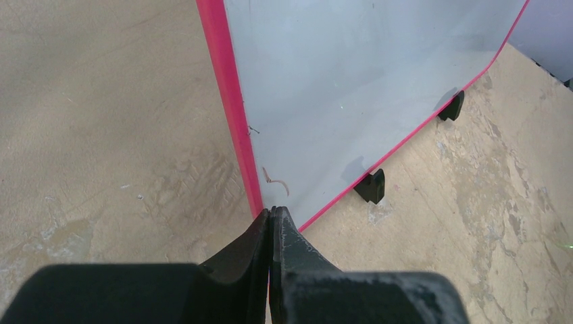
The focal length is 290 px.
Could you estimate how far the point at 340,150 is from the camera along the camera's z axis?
0.180 meters

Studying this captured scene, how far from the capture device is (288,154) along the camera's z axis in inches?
5.58

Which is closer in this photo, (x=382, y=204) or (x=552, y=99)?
(x=382, y=204)

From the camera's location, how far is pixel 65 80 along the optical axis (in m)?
0.219

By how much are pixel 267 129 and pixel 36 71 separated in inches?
8.34

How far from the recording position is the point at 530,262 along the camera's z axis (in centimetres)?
30.0

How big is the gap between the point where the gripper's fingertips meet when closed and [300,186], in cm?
2.9

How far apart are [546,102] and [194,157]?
1.571 feet

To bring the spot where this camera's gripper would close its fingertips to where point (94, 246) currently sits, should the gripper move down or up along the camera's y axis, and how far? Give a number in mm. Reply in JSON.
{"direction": "down", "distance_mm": 30}

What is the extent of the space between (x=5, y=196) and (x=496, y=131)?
0.470 metres

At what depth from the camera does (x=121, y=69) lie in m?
0.236

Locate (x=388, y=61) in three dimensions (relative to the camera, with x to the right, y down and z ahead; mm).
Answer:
(52, -55, 155)

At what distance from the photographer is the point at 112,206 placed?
0.201 m

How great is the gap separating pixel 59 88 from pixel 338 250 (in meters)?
0.251

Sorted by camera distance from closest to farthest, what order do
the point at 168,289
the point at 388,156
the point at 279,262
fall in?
the point at 168,289, the point at 279,262, the point at 388,156

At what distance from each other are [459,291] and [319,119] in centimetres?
23.1

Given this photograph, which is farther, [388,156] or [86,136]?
[388,156]

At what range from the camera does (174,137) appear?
23.0 centimetres

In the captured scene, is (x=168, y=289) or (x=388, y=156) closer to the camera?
(x=168, y=289)

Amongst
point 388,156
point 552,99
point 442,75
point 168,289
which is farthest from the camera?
point 552,99

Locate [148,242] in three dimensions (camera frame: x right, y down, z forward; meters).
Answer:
(-0.099, 0.054, 0.200)

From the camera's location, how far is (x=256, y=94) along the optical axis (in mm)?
104

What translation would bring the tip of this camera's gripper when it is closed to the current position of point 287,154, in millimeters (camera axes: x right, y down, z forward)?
(6, -29, -7)

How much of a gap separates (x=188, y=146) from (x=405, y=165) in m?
0.207

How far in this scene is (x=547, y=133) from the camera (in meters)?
0.383

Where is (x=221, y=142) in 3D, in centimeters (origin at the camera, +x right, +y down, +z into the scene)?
(-5.7, -1.8, 24.0)

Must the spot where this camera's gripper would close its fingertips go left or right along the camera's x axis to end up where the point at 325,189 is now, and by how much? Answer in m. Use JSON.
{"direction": "right", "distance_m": 0.032}
